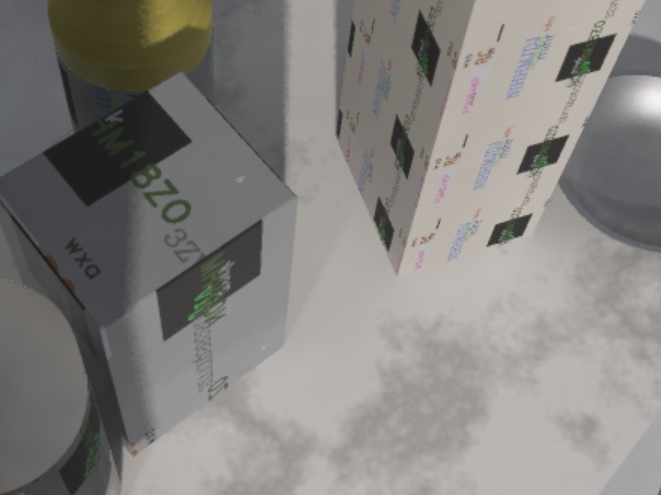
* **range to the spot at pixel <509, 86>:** 38.8 cm
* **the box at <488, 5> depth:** 33.9 cm
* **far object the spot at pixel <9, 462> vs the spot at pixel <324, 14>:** the spot at pixel <324, 14>
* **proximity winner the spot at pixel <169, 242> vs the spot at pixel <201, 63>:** the spot at pixel <169, 242>
